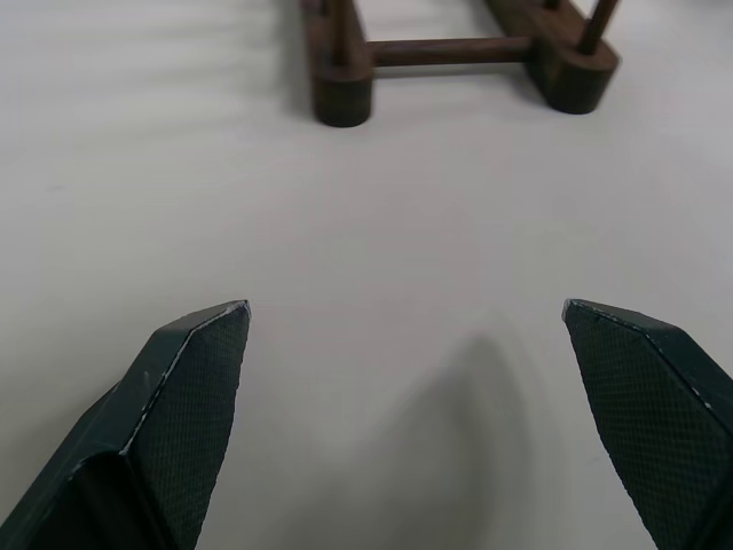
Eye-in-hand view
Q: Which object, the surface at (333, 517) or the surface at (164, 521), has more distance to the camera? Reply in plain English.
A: I think the surface at (333, 517).
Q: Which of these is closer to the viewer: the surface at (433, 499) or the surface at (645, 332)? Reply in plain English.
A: The surface at (645, 332) sits closer.
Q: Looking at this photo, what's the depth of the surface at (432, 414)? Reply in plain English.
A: Approximately 10.6 cm.
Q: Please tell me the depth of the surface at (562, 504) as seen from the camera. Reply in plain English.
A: It's roughly 9.3 cm from the lens.
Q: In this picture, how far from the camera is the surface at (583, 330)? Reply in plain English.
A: Depth: 9.3 cm.
